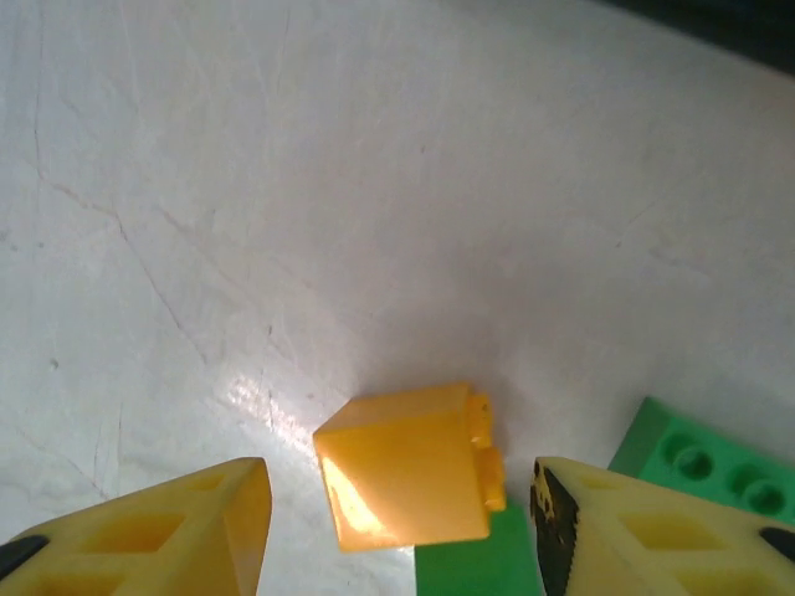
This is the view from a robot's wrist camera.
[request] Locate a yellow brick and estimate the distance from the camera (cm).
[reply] 410,466, 11.7 cm
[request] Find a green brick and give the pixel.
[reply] 462,560
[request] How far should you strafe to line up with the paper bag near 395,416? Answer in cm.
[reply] Paper bag not visible.
